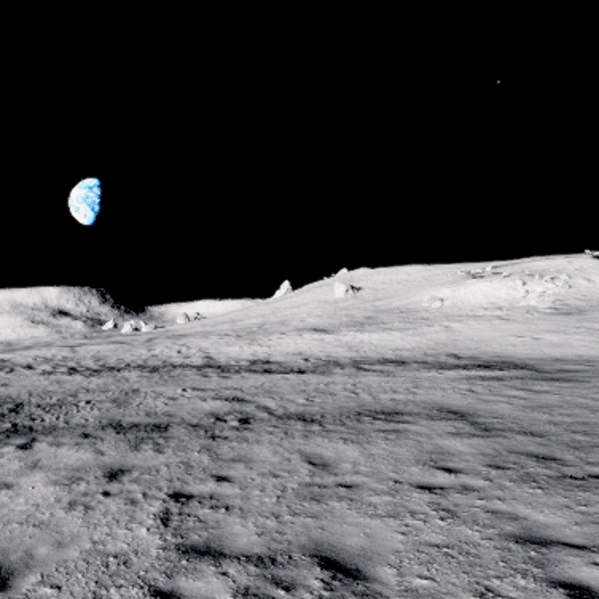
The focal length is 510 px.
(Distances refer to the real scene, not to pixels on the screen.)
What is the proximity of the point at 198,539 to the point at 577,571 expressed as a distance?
445 cm

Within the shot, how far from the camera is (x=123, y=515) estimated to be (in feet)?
23.8

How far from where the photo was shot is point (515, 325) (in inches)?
1542

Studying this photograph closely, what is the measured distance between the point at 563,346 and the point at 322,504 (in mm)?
27007

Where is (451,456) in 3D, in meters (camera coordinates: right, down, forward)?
(2.96, 3.13, 9.89)

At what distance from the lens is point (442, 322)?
144 ft

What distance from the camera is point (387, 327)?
44.5 meters

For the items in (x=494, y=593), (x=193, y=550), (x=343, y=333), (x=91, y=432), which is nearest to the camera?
(x=494, y=593)

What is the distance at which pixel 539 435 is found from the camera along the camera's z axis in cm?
1127

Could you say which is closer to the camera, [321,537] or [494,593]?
[494,593]

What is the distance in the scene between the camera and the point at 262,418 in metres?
14.4

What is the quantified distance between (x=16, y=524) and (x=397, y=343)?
1241 inches

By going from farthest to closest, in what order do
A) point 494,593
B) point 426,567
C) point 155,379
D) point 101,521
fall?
point 155,379
point 101,521
point 426,567
point 494,593

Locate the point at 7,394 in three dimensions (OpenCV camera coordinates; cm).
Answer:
(-1356, 445, 2219)

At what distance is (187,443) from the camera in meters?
11.6

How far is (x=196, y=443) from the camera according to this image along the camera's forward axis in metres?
11.6

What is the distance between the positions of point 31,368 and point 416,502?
35.8m

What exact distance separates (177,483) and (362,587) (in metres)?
4.65

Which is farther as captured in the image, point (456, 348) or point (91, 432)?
point (456, 348)

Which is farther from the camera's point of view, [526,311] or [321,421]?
[526,311]

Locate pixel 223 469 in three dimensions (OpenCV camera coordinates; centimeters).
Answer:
(-149, 336, 950)

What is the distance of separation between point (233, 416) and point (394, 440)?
5.39 m

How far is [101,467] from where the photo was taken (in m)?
9.87
